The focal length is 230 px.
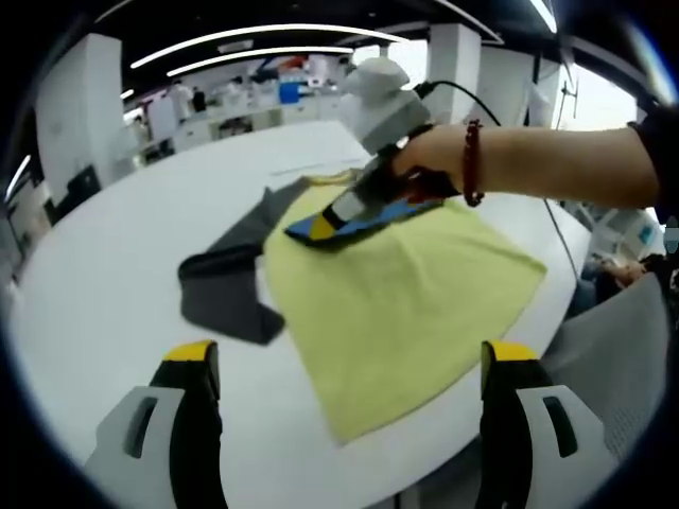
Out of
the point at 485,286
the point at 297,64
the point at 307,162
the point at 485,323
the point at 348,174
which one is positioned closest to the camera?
the point at 485,323

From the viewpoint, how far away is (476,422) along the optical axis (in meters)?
0.130

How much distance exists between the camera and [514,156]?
4.37 inches

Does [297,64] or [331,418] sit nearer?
[331,418]

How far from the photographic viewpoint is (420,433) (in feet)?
0.431

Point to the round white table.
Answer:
[101,286]

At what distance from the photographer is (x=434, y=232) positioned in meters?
0.327

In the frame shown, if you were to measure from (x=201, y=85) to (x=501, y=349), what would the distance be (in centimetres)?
688.5

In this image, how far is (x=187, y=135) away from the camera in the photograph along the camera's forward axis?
5.071 feet

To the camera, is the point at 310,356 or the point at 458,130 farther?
the point at 310,356

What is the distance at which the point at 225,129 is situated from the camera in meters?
3.642

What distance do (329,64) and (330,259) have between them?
6369 millimetres

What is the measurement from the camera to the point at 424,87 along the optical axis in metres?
0.161

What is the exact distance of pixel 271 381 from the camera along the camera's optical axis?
0.166 m

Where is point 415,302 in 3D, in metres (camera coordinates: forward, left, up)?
(0.233, -0.073, -0.058)

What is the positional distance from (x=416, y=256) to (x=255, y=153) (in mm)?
598

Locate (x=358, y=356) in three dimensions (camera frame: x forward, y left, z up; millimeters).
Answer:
(188, -9, -97)

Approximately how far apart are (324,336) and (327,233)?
0.353 feet
